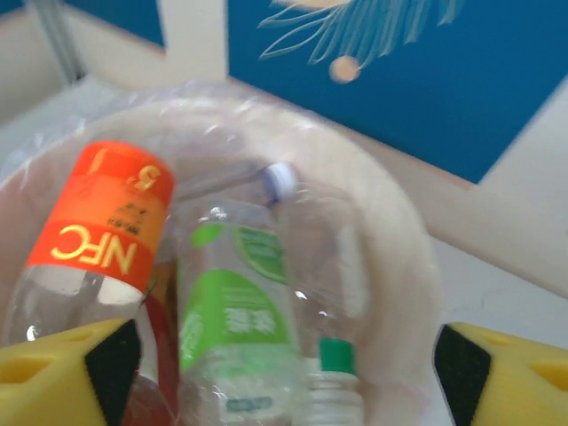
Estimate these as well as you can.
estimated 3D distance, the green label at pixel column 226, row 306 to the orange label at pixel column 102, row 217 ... 8 centimeters.
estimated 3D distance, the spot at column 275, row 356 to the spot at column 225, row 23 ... 48 centimeters.
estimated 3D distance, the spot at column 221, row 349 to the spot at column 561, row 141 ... 44 centimeters.
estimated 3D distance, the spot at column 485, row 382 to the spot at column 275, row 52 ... 50 centimeters.
